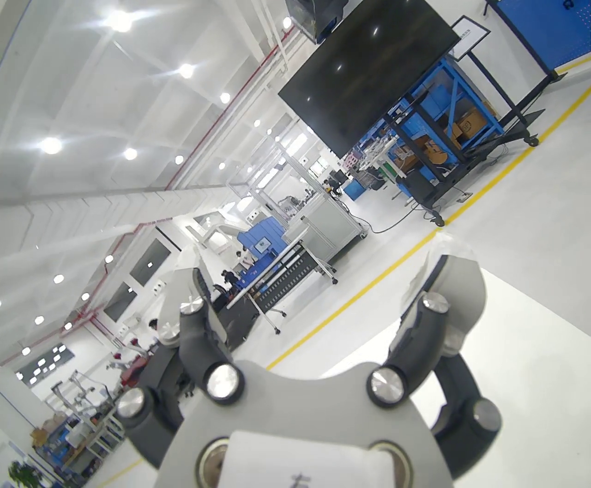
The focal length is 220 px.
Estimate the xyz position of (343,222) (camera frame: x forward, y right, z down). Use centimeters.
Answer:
(325.7, 68.2, -15.0)

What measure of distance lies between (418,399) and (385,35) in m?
2.435

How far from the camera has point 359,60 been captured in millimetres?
1852

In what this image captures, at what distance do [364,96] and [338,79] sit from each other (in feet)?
0.907

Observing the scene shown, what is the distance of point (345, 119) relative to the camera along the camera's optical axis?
2020 mm

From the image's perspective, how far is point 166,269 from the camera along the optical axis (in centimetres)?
649.7

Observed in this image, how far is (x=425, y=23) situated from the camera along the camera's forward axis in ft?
5.435

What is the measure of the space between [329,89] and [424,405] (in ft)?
7.382

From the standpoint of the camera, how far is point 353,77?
1.901m

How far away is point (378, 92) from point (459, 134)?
113.9 cm

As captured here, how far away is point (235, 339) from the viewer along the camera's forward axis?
3817 millimetres

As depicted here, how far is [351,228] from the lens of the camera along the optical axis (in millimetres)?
3250

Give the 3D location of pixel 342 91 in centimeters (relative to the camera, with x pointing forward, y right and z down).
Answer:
(194.9, 40.0, -125.8)

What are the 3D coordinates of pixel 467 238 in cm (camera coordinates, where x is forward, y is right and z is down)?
(162.3, 127.4, 4.7)

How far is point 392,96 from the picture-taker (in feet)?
6.190

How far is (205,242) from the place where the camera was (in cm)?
657.8

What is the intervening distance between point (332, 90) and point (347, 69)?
0.680ft
